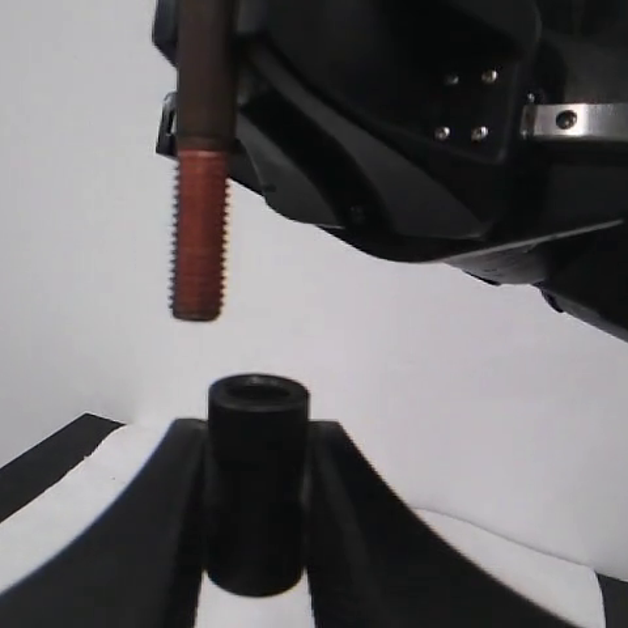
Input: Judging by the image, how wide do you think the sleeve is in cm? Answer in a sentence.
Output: The sleeve has a width of 1.5 cm.
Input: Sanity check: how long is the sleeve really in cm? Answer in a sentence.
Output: The estimated length of the sleeve is 3.4 cm.
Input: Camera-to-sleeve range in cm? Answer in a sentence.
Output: The sleeve sits 10.1 cm from the camera.
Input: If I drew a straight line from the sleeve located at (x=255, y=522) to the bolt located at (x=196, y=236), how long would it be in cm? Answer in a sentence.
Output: The estimated distance from the bolt to the sleeve is 4.5 cm.
